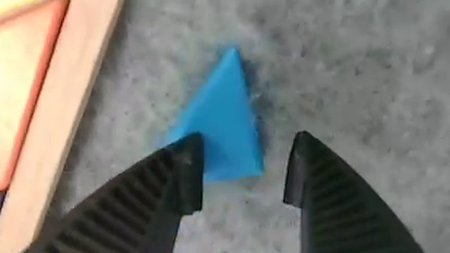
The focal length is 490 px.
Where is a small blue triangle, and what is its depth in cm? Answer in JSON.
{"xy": [222, 118], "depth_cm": 11.6}
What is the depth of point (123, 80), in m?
0.121
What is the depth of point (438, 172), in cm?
12.7
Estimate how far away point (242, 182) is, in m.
0.129
